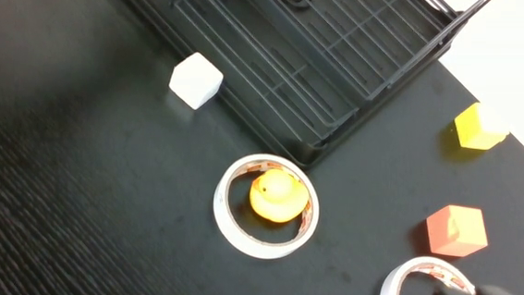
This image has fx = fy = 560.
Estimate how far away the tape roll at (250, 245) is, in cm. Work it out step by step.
True span ~ 9.1 cm
Opposite edges: (236, 162), (294, 250)
Apparent span = sqrt((294 - 236)**2 + (250 - 162)**2) = 105 px
Distance from the camera = focal length * true span / apparent span = 560 * 9.1 / 105 = 48.5 cm
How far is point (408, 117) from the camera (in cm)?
60.9
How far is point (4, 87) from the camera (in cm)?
47.2
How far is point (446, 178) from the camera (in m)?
0.591
